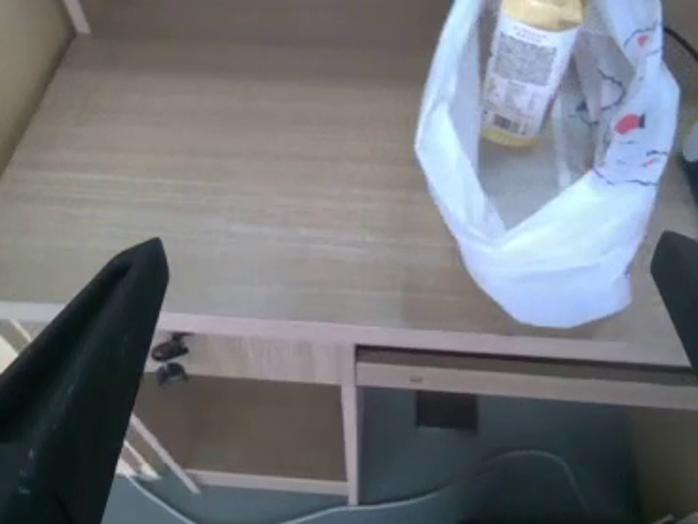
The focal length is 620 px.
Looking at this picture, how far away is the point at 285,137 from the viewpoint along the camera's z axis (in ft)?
1.92

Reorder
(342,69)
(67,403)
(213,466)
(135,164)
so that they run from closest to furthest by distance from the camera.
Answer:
(67,403)
(135,164)
(342,69)
(213,466)

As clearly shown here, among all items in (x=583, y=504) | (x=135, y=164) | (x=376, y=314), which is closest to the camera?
(x=376, y=314)

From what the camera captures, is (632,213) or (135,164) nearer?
(632,213)

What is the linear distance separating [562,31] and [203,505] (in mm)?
947

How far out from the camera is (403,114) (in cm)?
60.4

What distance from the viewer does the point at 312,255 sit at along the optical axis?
507 millimetres

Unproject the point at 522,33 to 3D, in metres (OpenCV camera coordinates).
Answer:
(0.131, -0.173, 0.484)

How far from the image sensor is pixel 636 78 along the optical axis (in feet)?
1.76

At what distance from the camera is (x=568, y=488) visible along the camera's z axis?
3.592ft

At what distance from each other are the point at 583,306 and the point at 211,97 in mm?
394

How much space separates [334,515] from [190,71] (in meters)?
0.78

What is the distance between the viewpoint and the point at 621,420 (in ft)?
3.85

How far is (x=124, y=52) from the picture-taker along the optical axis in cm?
65.3

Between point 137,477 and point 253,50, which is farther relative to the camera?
point 137,477

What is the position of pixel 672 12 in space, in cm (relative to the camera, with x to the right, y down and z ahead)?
(35.3, -27.3, 69.8)

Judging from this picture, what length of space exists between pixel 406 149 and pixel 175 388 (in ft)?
1.80

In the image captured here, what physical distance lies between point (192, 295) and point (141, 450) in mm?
620

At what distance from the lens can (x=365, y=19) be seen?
687mm

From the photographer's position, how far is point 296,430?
1038 mm

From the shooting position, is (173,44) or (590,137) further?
(173,44)

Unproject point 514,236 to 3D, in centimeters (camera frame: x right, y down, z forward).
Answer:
(10.1, -1.5, 38.9)

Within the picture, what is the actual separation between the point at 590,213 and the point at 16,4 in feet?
1.76
